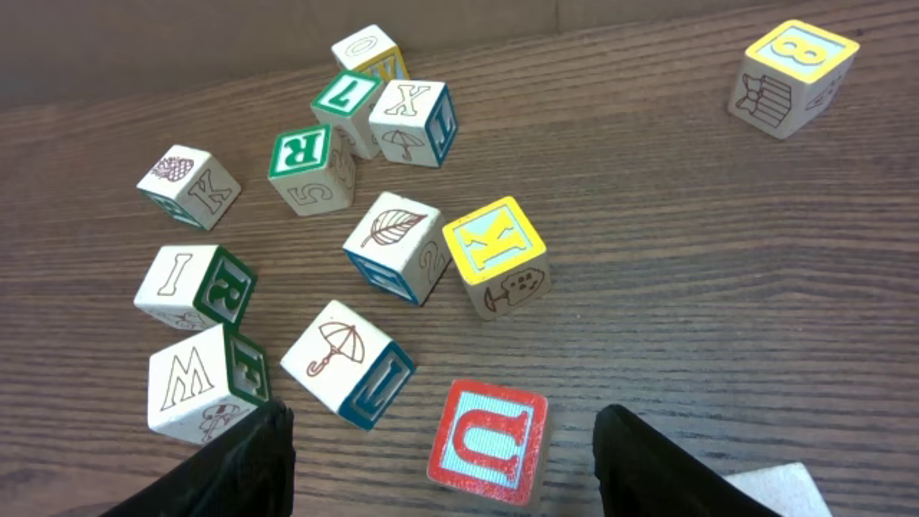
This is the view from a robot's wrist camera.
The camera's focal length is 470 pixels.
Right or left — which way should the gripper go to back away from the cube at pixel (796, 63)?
left
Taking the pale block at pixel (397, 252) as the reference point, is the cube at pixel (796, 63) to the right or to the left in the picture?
right
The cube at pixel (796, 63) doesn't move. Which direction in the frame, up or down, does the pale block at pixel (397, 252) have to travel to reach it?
up
